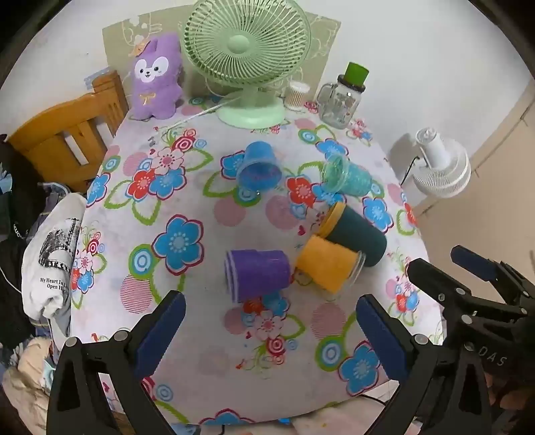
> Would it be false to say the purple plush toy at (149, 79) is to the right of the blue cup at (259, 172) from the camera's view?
yes
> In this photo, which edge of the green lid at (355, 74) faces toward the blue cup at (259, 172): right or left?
left
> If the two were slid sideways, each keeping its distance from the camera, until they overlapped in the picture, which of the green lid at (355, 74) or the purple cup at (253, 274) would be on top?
the purple cup
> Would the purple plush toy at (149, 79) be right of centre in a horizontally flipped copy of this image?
yes
